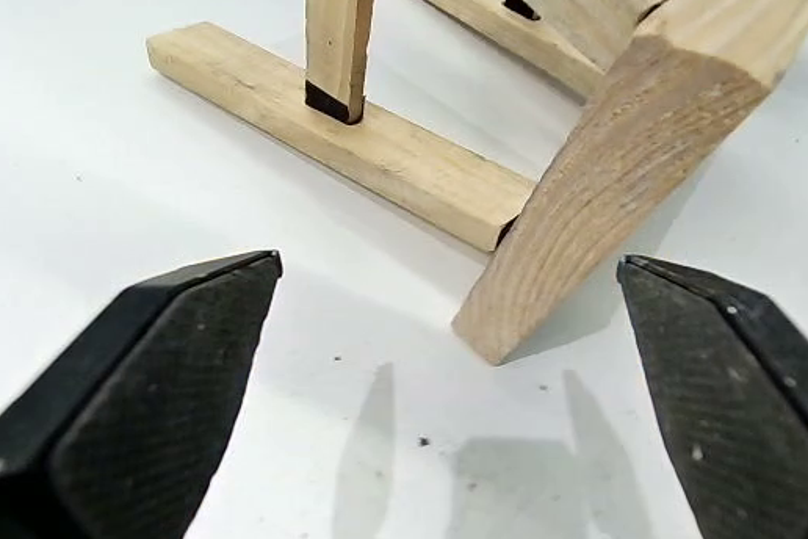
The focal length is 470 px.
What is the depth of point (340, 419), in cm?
16.1
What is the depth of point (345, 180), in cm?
22.6
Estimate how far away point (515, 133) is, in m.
0.272
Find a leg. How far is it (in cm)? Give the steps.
Pixel: (702, 61)
Edges: (617, 63), (709, 153)
Size in the image = sqrt((709 - 617)^2 + (153 - 63)^2) = 129 px
Real size ≈ 2.7 cm
Depth = focal length * real size / size in the image = 470 * 2.7 / 129 = 9.8 cm
